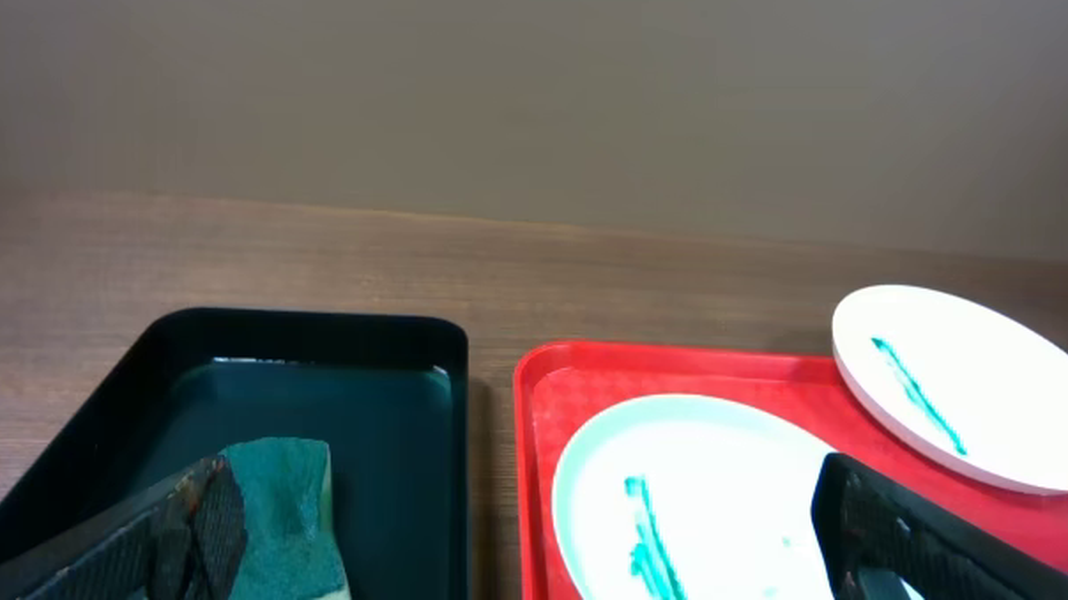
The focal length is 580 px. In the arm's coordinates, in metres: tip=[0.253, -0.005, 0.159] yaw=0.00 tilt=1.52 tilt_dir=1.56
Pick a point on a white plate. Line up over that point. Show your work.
White plate: at (953, 388)
Going straight down, the gripper lands: below the picture
Gap right in the picture ≈ 0.331 m
Gap up in the picture ≈ 0.257 m
Picture right, in the arm's axes = (cos(yaw), sin(yaw)) = (cos(0.00), sin(0.00)) = (1.000, 0.000)
Picture up, in the arm's axes = (-sin(yaw), cos(yaw)) = (0.000, 1.000)
Move = gap right × picture right + gap up × picture up = 0.331 × (1.000, 0.000) + 0.257 × (0.000, 1.000) = (0.331, 0.257) m
Goal = tip + move = (0.253, -0.005) + (0.331, 0.257) = (0.584, 0.252) m
Length of the move = √(0.331² + 0.257²) = 0.419 m
Lined up before moving (within 0.02 m)? 0.419 ≥ 0.02, so no
